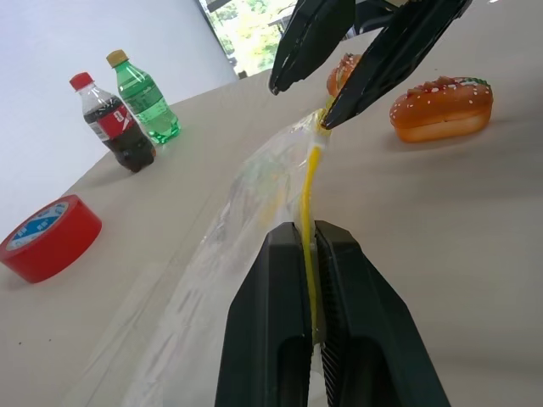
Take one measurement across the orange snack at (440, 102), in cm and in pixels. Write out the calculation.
True size ≈ 4.7 cm
Edge pixels: (437, 79), (446, 137)
Size in pixels = √((446 - 437)² + (137 - 79)²) = 59 px
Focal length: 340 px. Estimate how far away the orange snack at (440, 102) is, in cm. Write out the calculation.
Distance from the camera = focal length × true size / size in pixels = 340 × 4.7 / 59 = 27.1 cm
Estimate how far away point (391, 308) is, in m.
0.07
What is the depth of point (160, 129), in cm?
58.8
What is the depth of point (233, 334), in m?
0.06
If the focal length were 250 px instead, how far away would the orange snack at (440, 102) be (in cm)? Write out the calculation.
Distance from the camera = focal length × true size / size in pixels = 250 × 4.7 / 59 = 19.9 cm
